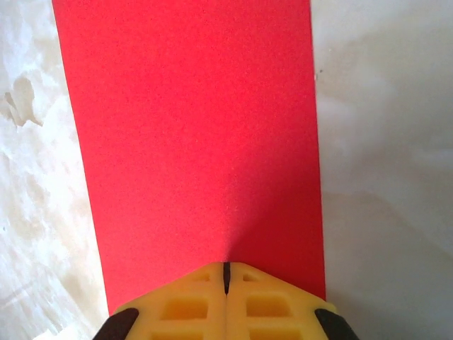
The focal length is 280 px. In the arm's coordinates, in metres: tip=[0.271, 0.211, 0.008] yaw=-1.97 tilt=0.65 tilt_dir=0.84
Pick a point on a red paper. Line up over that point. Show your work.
Red paper: at (191, 134)
Where the gripper would land: (230, 276)
Offset right in the image ≈ -0.015 m
Offset up in the image ≈ 0.047 m
Image right, in the arm's axes = (cos(yaw), sin(yaw)) = (cos(-1.97), sin(-1.97)) = (-0.389, -0.921)
Image up, in the arm's axes = (-sin(yaw), cos(yaw)) = (0.921, -0.389)
Move = offset right × image right + offset up × image up = -0.015 × (-0.389, -0.921) + 0.047 × (0.921, -0.389) = (0.049, -0.004) m
Target = tip + move = (0.271, 0.211) + (0.049, -0.004) = (0.320, 0.207) m
Distance to move = √(0.049² + (-0.004)²) = 0.049 m
Lined up to begin with (within 0.02 m)? 0.049 ≥ 0.02, so no
